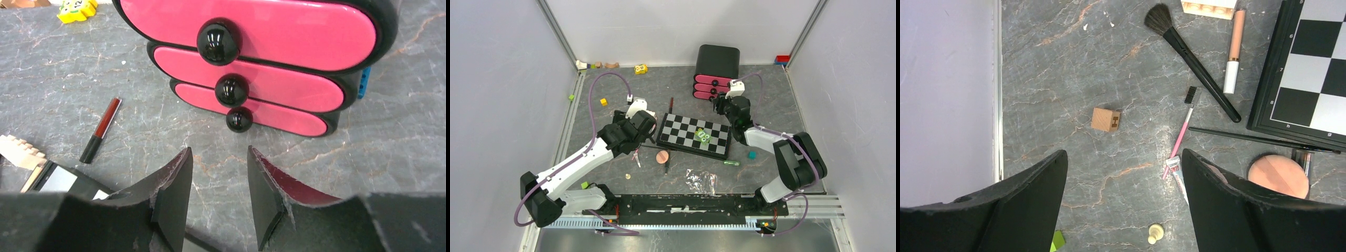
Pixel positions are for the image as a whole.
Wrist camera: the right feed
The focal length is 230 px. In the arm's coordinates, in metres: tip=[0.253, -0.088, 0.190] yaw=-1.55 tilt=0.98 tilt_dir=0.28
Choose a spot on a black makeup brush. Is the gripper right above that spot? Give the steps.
Black makeup brush: pixel (1194, 60)
Spot straight below the gripper: (1169, 145)
Gap right in the picture ≈ 0.036 m
Gap up in the picture ≈ 0.110 m
Picture right, in the arm's axes = (cos(yaw), sin(yaw)) = (cos(-1.55), sin(-1.55)) = (0.021, -1.000)
Picture up, in the arm's axes = (-sin(yaw), cos(yaw)) = (1.000, 0.021)
Move = gap right · picture right + gap up · picture up = 0.036 · (0.021, -1.000) + 0.110 · (1.000, 0.021) = (0.111, -0.034) m
New position = tip + move = (0.253, -0.088) + (0.111, -0.034) = (0.364, -0.122) m
Distance to move = √(0.111² + (-0.034)²) = 0.116 m
Lined up (within 0.02 m)? 0.116 ≥ 0.02, so no
